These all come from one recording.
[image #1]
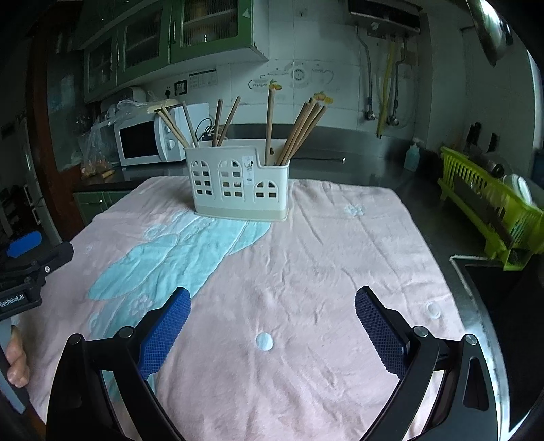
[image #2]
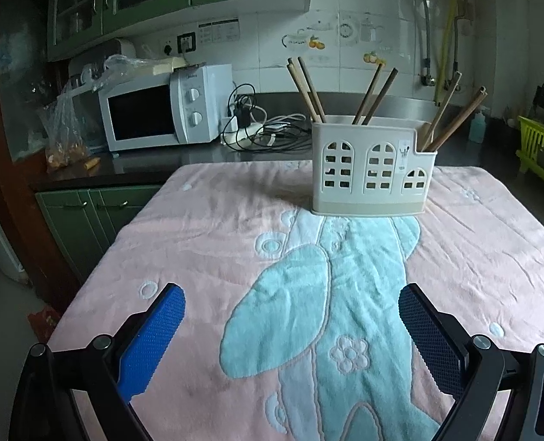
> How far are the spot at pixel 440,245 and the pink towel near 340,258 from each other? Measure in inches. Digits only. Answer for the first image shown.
10.5
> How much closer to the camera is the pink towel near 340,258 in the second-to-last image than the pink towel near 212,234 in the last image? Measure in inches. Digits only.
2.8
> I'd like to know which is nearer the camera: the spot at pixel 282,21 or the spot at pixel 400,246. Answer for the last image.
spot at pixel 400,246
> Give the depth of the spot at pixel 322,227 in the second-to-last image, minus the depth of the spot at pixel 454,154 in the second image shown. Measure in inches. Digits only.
-12.0
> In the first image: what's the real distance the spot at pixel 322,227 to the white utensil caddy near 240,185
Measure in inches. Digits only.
6.6
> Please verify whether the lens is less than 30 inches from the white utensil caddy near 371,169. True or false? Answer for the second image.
True.
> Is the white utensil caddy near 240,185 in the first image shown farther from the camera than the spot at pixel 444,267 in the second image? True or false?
True.
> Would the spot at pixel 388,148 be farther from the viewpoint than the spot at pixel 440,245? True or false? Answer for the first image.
True.
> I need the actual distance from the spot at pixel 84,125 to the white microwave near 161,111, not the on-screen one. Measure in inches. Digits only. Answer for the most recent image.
17.9
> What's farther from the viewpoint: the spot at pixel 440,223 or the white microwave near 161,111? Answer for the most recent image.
white microwave near 161,111
